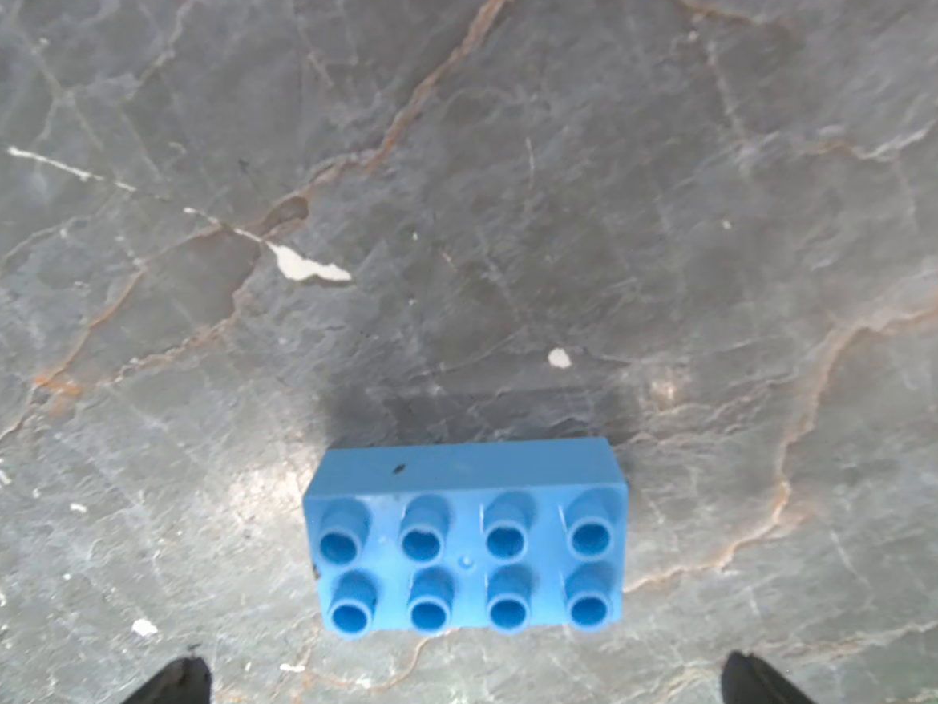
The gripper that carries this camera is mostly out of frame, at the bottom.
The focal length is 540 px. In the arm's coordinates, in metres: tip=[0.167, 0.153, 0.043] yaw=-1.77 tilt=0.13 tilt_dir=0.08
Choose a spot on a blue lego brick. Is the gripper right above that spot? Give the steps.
Blue lego brick: at (455, 536)
Going straight down, the gripper lands at: (476, 623)
Error right in the image ≈ -0.004 m
Error up in the image ≈ 0.019 m
Image right, in the arm's axes = (cos(yaw), sin(yaw)) = (cos(-1.77), sin(-1.77)) = (-0.198, -0.980)
Image up, in the arm's axes = (-sin(yaw), cos(yaw)) = (0.980, -0.198)
Move = error right * image right + error up * image up = -0.004 * (-0.198, -0.980) + 0.019 * (0.980, -0.198) = (0.019, 0.000) m
New position = tip + move = (0.167, 0.153) + (0.019, 0.000) = (0.186, 0.153) m
Distance to move = sqrt(0.019^2 + 0.000^2) = 0.019 m
Lined up (within 0.02 m)? 0.019 < 0.02, so yes
